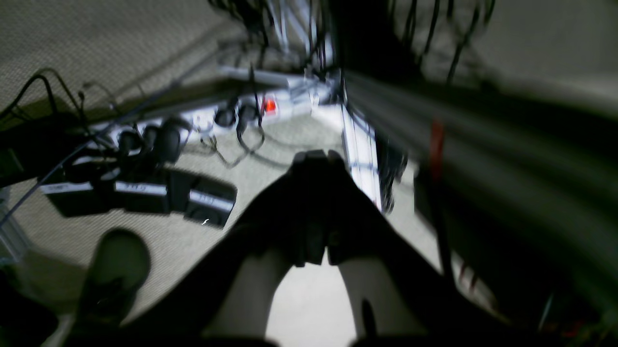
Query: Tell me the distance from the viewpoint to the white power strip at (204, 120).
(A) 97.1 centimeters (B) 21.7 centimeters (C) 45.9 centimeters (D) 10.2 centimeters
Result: C
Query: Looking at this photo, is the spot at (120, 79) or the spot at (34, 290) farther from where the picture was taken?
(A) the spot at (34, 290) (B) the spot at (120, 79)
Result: A
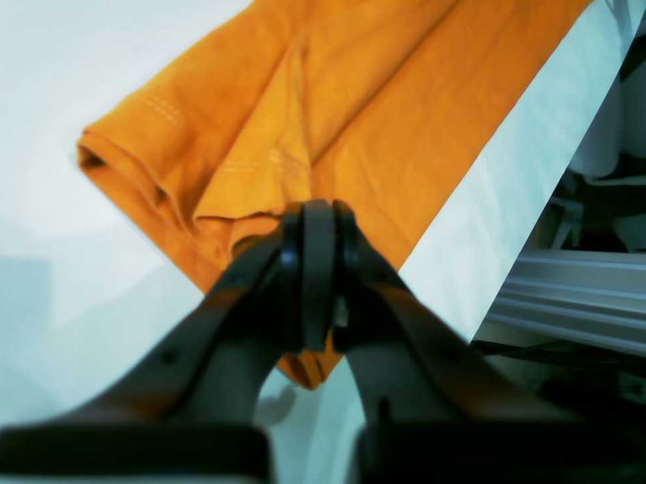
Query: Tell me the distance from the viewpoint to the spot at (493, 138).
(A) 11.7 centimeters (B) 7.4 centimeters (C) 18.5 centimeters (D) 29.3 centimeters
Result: D
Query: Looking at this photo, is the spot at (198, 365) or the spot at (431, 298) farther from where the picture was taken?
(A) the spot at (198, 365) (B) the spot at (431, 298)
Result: B
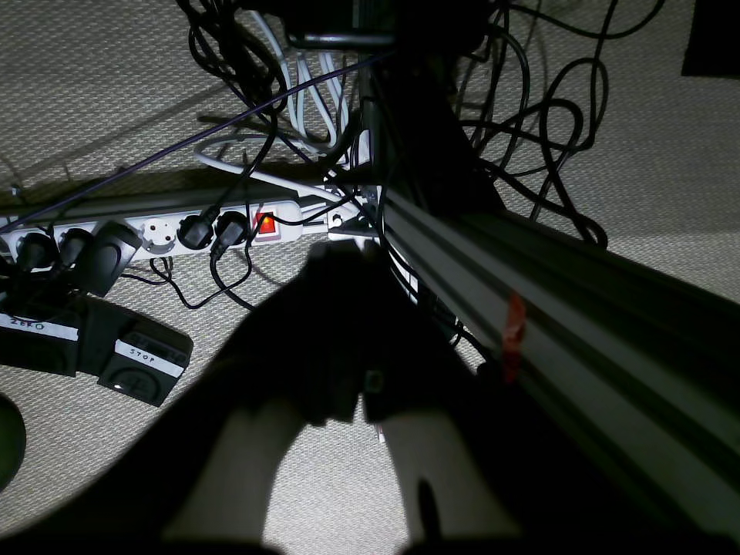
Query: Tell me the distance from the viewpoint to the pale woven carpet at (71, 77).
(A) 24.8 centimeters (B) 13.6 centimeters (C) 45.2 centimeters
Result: C
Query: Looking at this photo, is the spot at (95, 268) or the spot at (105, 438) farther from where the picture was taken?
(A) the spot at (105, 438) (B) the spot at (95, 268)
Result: A
